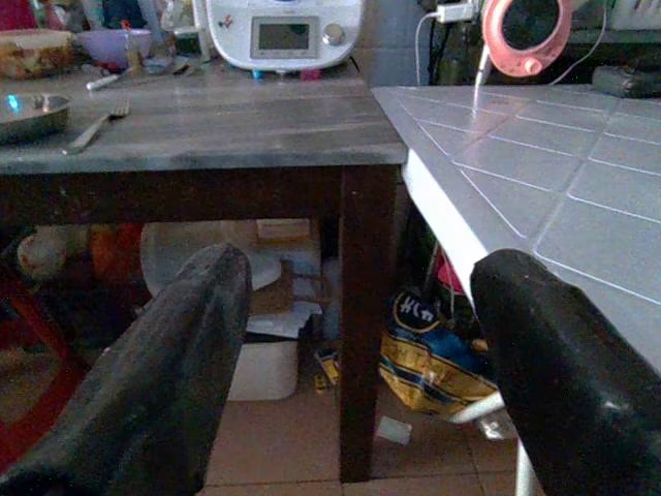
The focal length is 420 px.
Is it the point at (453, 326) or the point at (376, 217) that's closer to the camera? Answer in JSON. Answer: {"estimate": "point at (376, 217)"}
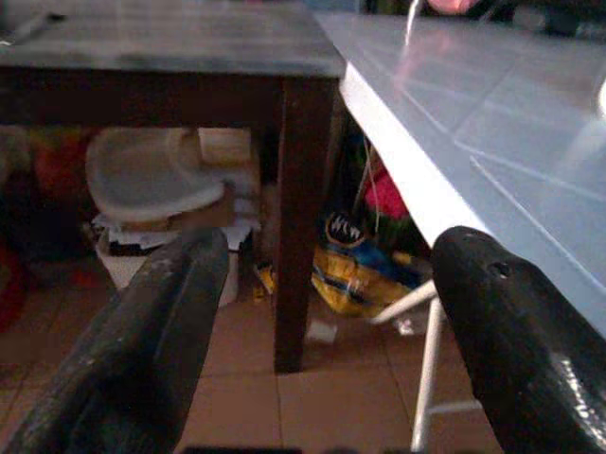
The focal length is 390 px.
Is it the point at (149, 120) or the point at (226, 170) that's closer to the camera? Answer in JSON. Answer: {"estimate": "point at (149, 120)"}
